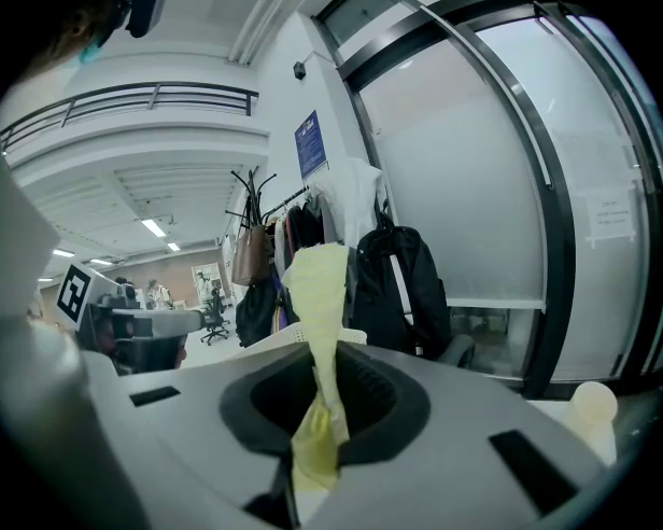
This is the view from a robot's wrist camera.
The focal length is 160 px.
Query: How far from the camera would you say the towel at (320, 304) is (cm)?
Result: 10.2 cm.
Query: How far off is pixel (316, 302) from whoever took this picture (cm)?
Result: 10.2 cm.
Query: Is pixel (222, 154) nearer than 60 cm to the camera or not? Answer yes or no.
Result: No.
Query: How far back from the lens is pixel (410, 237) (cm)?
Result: 55.0 cm.
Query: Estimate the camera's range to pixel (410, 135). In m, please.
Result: 0.834 m.
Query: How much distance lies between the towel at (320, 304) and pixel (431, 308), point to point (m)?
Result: 0.471 m.
